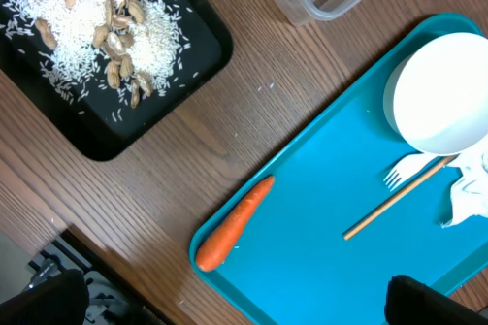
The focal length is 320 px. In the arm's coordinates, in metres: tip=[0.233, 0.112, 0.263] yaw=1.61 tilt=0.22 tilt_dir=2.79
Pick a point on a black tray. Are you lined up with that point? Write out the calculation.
Black tray: pixel (102, 136)
Where the gripper would land: (217, 145)
Gap right in the image ≈ -0.125 m
Gap up in the image ≈ 0.011 m
Image right, in the arm's axes = (cos(yaw), sin(yaw)) = (cos(1.61), sin(1.61)) = (-0.039, 0.999)
Image up, in the arm's axes = (-sin(yaw), cos(yaw)) = (-0.999, -0.039)
Move = gap right × image right + gap up × image up = -0.125 × (-0.039, 0.999) + 0.011 × (-0.999, -0.039) = (-0.006, -0.125) m
Goal = tip + move = (0.233, 0.112) + (-0.006, -0.125) = (0.227, -0.013) m
Length of the move = √((-0.006)² + (-0.125)²) = 0.125 m
Lined up (within 0.02 m)? 0.125 ≥ 0.02, so no
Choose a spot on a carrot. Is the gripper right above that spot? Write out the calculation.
Carrot: pixel (213, 251)
Where the gripper would land: (217, 145)
Gap right in the image ≈ -0.005 m
Gap up in the image ≈ -0.118 m
Image right, in the arm's axes = (cos(yaw), sin(yaw)) = (cos(1.61), sin(1.61)) = (-0.039, 0.999)
Image up, in the arm's axes = (-sin(yaw), cos(yaw)) = (-0.999, -0.039)
Move = gap right × image right + gap up × image up = -0.005 × (-0.039, 0.999) + (-0.118) × (-0.999, -0.039) = (0.118, 0.000) m
Goal = tip + move = (0.233, 0.112) + (0.118, 0.000) = (0.351, 0.112) m
Length of the move = √(0.118² + 0.000²) = 0.118 m
Lined up (within 0.02 m)? 0.118 ≥ 0.02, so no
